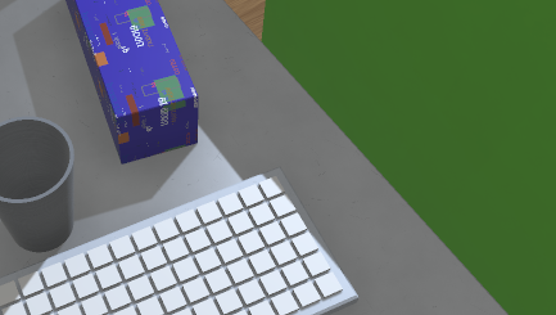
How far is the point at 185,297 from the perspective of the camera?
0.679 meters

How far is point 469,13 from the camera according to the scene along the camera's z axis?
1118 millimetres

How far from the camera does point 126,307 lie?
67.0 centimetres

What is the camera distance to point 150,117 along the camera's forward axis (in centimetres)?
71.2

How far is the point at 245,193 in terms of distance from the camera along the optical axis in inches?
28.70

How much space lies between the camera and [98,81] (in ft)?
2.464

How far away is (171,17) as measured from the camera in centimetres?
84.7
